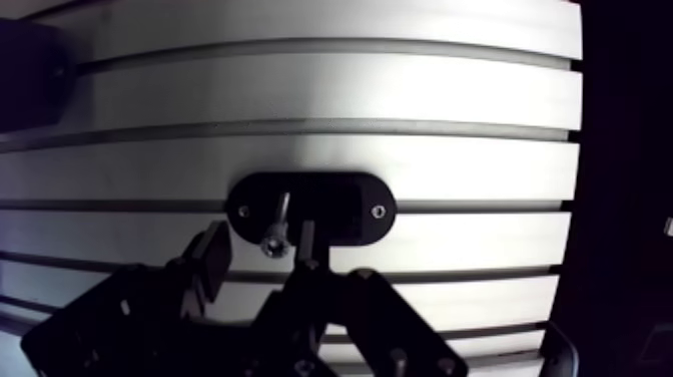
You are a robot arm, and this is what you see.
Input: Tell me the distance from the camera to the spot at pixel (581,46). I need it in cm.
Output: 21
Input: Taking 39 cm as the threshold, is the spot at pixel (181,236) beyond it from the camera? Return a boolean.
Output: false
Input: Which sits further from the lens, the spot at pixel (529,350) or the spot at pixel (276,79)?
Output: spot at pixel (529,350)
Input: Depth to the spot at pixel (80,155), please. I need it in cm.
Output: 23
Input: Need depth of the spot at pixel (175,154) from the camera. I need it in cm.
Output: 23
